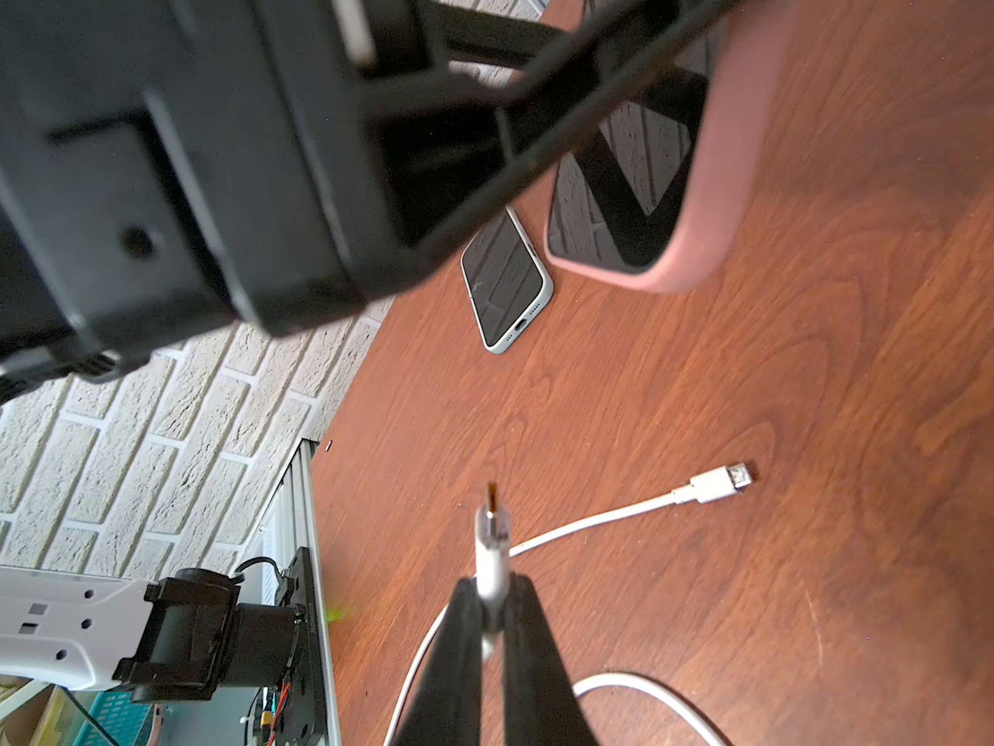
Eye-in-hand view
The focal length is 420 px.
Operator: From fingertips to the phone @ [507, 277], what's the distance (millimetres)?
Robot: 293
